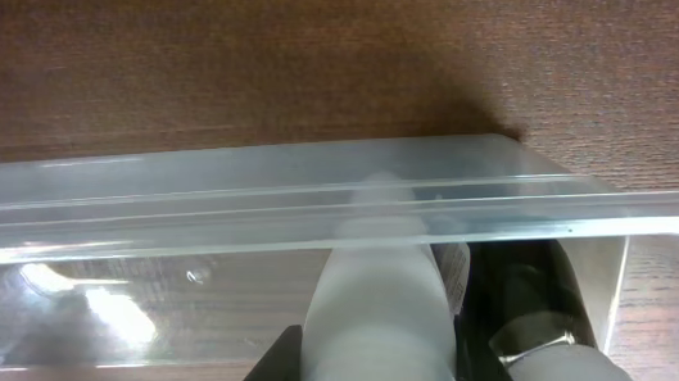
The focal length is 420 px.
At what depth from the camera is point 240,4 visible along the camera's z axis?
15.7 centimetres

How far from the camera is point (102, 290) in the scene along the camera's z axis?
0.682ft

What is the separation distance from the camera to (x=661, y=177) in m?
0.17

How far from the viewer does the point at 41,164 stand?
0.602ft

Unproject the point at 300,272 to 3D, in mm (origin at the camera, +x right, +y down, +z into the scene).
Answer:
(-18, 39, 198)

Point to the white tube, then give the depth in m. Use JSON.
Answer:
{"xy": [372, 326], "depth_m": 0.081}

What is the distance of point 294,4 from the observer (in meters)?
0.16

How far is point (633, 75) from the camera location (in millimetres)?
157

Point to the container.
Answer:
(207, 185)

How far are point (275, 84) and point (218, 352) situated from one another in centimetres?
14.2

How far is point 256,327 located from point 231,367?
0.102 ft

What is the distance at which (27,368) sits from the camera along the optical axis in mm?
231

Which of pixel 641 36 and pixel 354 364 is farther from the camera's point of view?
pixel 641 36

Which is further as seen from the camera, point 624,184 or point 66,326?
point 66,326

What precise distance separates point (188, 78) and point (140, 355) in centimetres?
15.0

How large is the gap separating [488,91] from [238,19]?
10.0cm

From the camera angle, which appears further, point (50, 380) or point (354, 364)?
point (50, 380)

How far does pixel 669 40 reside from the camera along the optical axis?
0.497ft

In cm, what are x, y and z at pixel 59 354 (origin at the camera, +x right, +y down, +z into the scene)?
(-14.9, 8.8, 22.5)
